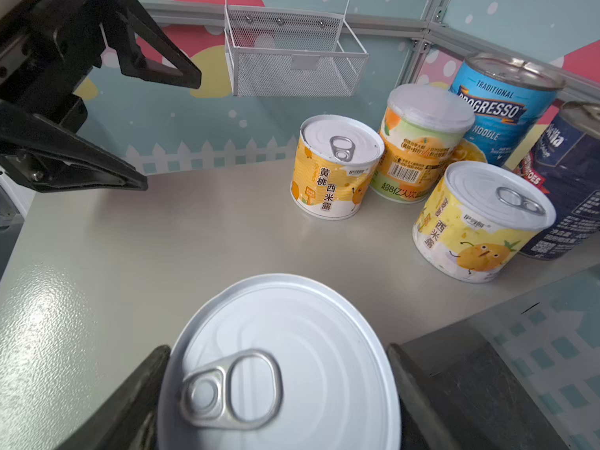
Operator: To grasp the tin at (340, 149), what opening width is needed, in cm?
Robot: 6.6 centimetres.
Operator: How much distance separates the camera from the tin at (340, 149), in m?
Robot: 0.224 metres.
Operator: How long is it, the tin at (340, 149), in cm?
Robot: 9.5 centimetres.
